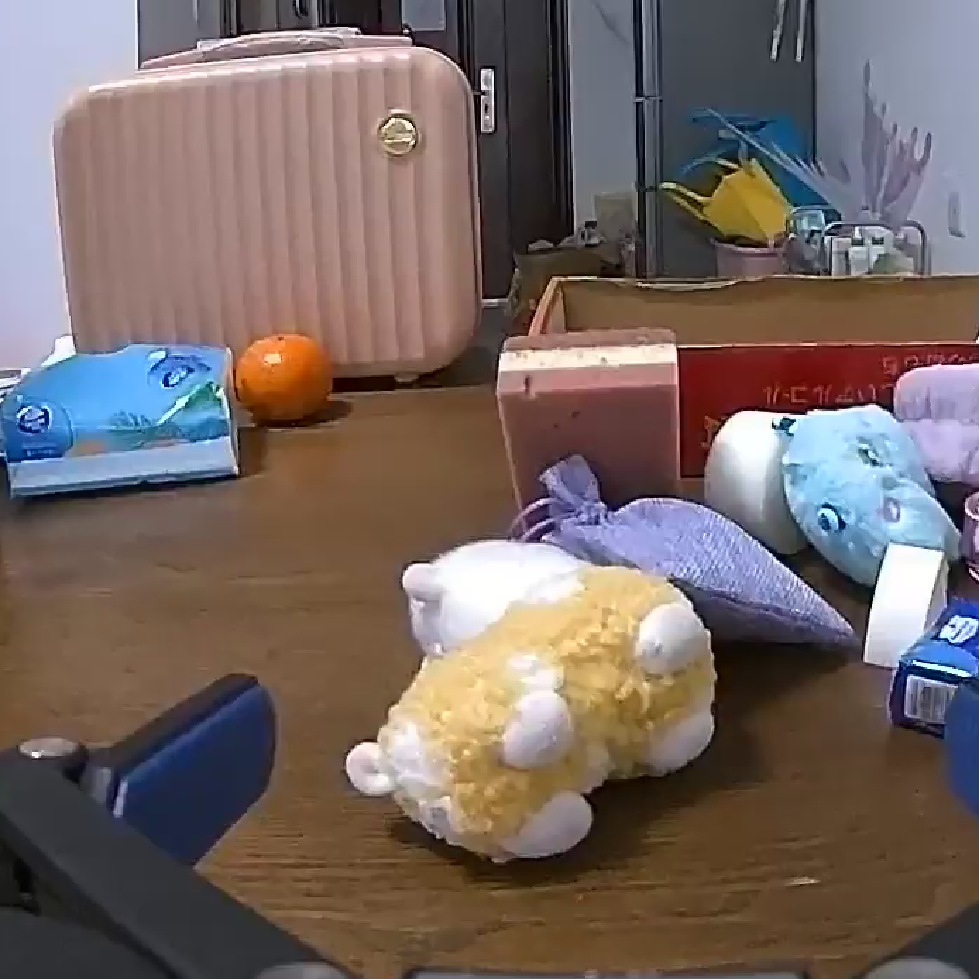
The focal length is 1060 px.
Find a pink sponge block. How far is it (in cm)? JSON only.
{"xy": [600, 394], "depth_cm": 40.1}
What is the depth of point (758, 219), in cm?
279.6
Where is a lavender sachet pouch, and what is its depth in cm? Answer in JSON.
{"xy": [732, 579], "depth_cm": 33.1}
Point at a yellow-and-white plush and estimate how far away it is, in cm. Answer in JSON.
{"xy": [584, 687], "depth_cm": 27.0}
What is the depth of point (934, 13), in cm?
211.0
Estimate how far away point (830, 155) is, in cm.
305.1
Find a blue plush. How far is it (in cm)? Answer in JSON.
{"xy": [858, 490], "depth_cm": 39.3}
